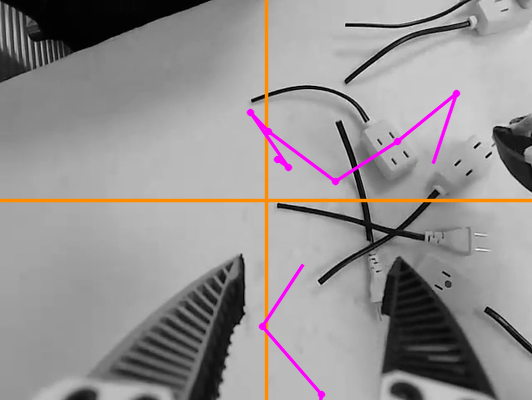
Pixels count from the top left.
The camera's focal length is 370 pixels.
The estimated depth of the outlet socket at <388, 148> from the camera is 32.4 cm.
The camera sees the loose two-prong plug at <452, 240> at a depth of 31.3 cm.
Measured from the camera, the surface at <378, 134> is 32.9 cm away.
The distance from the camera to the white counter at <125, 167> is 38.8 cm.
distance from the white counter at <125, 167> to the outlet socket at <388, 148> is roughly 25.9 cm
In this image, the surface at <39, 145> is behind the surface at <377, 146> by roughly 8.4 cm.
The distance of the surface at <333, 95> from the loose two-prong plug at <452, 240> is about 17.2 cm.
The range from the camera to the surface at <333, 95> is 36.8 cm.
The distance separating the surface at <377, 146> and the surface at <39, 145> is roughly 35.3 cm.
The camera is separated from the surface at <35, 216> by 39.1 cm.
